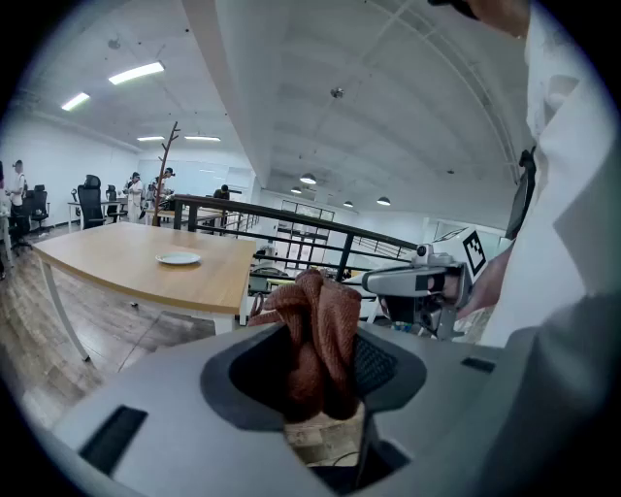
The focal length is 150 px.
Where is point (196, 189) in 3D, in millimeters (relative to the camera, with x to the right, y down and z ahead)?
(-4112, -2140, 4289)

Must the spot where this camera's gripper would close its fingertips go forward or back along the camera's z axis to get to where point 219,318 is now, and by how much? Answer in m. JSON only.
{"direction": "forward", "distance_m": 0.220}

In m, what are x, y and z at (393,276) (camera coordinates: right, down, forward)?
(0.107, 0.035, 0.172)

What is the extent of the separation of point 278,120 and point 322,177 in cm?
297.5

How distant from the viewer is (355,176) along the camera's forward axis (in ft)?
16.79

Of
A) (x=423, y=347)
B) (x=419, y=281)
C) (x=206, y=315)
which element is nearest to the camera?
(x=423, y=347)

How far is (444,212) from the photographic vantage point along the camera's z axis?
474.9 centimetres

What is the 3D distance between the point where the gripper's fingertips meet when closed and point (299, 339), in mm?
27

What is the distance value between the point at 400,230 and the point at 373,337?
21.151ft

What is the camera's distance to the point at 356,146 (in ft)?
11.70

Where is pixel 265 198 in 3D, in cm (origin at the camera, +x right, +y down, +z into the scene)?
(-205.0, -229.8, 630.5)

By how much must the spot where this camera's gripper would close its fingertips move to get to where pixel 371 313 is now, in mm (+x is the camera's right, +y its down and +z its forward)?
(653, 647, 1344)

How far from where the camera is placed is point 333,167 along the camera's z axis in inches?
192.96

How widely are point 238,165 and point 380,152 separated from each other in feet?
15.62

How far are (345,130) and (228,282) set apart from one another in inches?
168.18

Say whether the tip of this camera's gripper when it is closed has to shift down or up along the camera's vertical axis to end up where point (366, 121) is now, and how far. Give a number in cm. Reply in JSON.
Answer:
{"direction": "up", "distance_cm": 299.6}

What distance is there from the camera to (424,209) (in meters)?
5.21

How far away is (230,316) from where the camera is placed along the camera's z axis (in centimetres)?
33.7

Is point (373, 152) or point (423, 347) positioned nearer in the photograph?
point (423, 347)

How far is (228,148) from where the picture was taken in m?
3.98

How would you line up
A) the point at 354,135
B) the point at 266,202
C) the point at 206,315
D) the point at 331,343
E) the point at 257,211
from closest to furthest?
1. the point at 331,343
2. the point at 206,315
3. the point at 257,211
4. the point at 354,135
5. the point at 266,202

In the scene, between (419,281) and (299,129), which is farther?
(299,129)

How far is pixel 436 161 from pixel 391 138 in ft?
5.13

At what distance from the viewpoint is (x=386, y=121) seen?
245.0 centimetres

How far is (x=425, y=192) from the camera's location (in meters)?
4.62

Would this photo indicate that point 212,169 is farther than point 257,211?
Yes

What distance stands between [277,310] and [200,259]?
60.9cm
